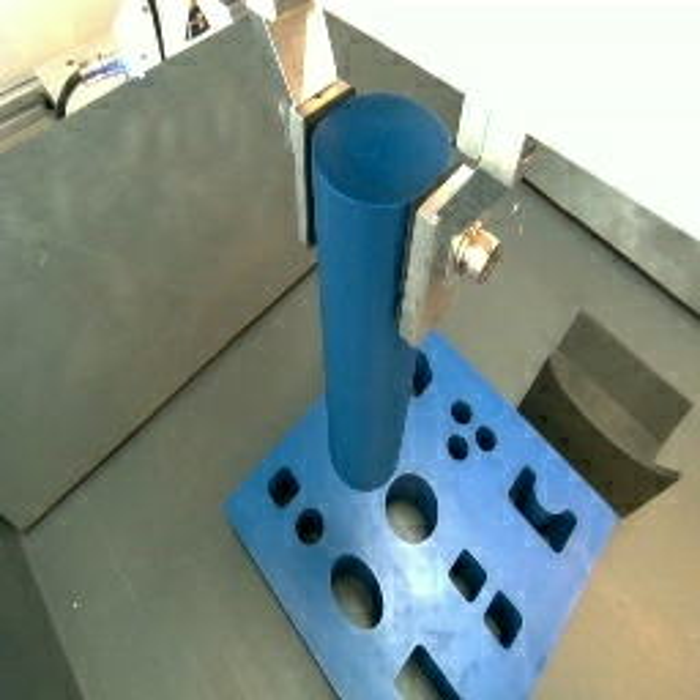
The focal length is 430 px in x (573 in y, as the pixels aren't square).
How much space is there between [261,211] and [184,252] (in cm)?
9.2

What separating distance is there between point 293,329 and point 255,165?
0.462ft

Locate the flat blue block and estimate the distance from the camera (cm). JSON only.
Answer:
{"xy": [452, 561], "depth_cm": 33.1}

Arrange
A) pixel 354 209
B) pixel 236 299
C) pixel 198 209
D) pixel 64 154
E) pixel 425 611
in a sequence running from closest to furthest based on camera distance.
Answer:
pixel 354 209
pixel 425 611
pixel 64 154
pixel 198 209
pixel 236 299

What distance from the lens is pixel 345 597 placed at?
35.9 cm

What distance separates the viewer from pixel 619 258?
538 millimetres

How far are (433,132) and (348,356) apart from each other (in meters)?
0.063

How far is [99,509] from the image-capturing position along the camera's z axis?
391 mm

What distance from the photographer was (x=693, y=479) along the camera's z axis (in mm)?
418

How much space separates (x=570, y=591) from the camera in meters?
0.323

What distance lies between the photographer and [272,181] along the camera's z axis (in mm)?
480

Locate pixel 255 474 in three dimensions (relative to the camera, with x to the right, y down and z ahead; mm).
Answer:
(-72, 76, 358)

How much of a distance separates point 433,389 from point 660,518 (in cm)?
23.5

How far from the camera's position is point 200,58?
0.430m

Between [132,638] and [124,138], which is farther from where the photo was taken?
[124,138]

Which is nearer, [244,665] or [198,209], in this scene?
[244,665]

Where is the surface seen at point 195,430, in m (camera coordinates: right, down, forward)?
(-0.146, 0.058, 0.428)

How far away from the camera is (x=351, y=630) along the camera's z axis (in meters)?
0.309
